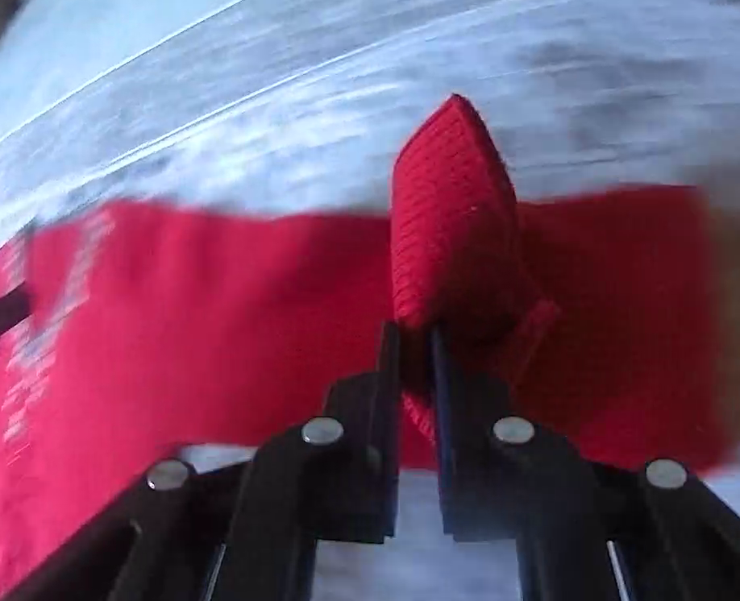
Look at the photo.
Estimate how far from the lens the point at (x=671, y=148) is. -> About 17.7 cm.
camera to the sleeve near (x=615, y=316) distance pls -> I'd estimate 17.0 cm.
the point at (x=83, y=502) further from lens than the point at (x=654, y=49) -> yes
